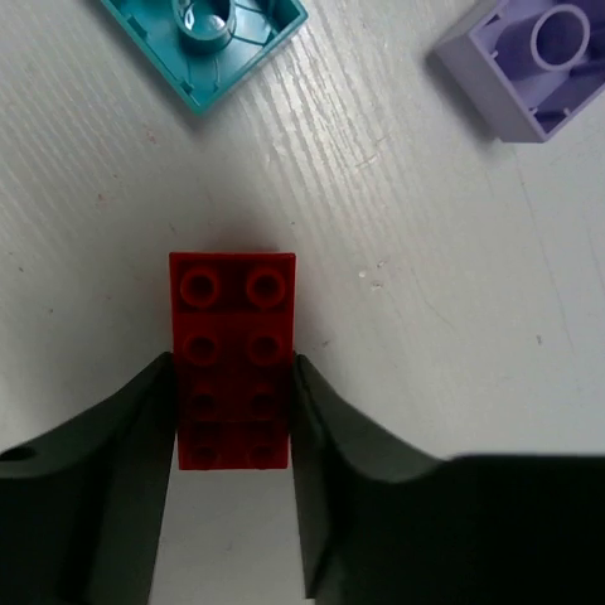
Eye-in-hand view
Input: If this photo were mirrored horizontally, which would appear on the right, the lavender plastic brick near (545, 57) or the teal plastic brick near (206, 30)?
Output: the teal plastic brick
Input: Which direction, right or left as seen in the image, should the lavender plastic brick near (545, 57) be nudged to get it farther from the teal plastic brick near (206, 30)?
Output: right
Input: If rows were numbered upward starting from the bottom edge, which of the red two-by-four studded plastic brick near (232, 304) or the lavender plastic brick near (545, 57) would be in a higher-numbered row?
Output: the lavender plastic brick
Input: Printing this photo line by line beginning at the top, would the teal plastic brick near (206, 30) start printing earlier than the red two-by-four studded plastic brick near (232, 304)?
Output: yes
